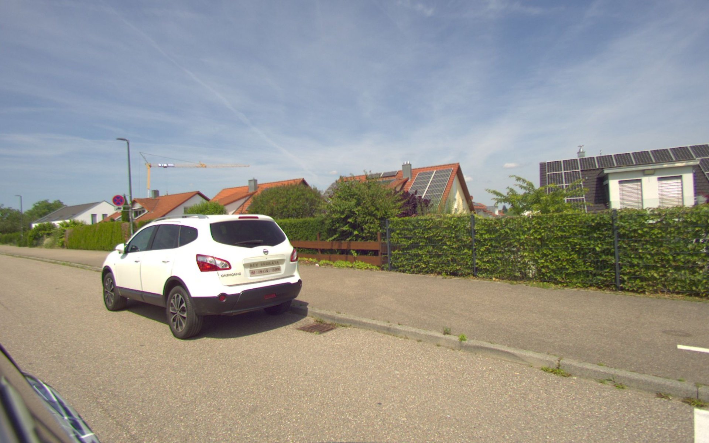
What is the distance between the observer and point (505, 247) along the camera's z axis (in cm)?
767

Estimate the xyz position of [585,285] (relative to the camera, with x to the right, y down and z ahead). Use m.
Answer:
(4.24, 1.13, 6.62)

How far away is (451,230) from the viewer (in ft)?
27.1

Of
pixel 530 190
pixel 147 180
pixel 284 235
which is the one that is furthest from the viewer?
pixel 147 180

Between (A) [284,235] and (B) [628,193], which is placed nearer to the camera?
(A) [284,235]

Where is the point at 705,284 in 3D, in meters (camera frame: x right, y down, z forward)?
(5.40, 0.95, 5.57)

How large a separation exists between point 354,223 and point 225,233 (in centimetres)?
589

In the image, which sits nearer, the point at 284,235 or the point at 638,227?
the point at 284,235

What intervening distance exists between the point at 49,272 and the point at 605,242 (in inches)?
713

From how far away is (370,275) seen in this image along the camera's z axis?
8.87 metres

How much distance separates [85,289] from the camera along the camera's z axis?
9.34m

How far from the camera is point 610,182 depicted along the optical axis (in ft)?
69.1

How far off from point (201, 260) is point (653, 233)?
6932 millimetres

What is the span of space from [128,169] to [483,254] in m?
19.9

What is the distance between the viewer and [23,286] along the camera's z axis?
10311mm

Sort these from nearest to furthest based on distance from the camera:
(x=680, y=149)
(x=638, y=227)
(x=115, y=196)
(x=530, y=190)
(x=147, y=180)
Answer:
(x=638, y=227) → (x=530, y=190) → (x=115, y=196) → (x=680, y=149) → (x=147, y=180)

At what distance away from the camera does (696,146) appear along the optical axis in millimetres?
23035

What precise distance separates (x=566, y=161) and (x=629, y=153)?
12.0 feet

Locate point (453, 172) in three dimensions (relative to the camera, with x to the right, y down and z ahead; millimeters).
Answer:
(8515, -3783, 30012)

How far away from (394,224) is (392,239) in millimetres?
378

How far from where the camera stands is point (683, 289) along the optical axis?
5.74 metres

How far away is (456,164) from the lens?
31.0 m
